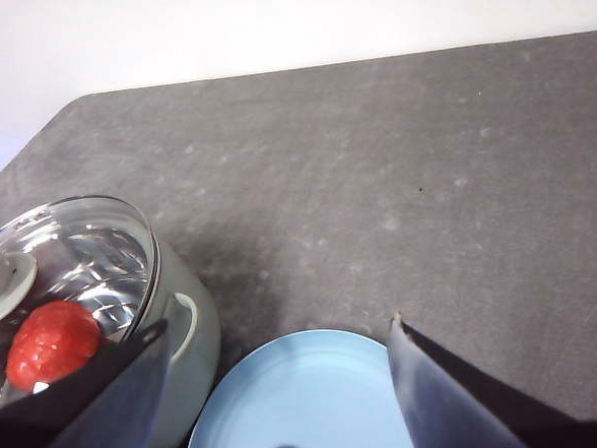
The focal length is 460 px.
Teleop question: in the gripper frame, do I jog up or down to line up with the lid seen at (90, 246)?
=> down
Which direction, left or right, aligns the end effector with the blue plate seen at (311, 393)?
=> right
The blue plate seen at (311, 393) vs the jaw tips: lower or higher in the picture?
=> lower
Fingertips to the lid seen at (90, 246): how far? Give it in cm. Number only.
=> 37.1
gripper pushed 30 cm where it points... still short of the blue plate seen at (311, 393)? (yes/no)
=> no
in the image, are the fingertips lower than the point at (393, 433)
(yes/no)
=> no
